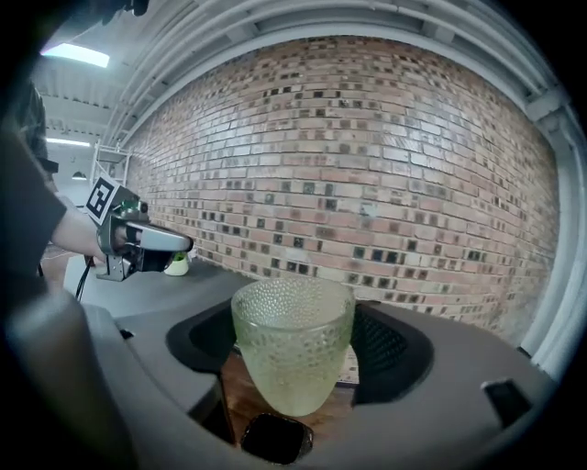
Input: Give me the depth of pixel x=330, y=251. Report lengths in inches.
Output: About 22.5 in from the camera.
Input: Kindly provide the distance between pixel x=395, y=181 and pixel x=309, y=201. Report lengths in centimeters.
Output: Roughly 36.7 cm.
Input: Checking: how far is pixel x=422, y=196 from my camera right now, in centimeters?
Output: I'd estimate 44.0 cm.
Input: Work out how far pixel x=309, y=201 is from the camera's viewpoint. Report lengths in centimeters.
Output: Looks like 57.3 cm.
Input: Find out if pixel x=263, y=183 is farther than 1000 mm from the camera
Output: nope
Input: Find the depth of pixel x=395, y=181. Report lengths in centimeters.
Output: Roughly 46.6 cm.
